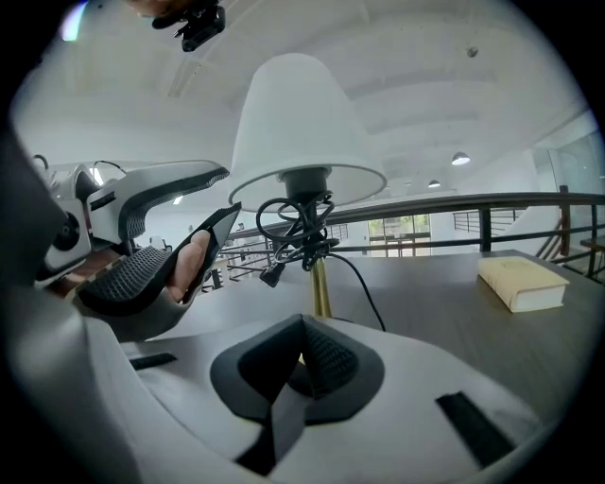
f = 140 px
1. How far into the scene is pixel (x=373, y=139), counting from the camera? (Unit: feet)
around 11.6 feet
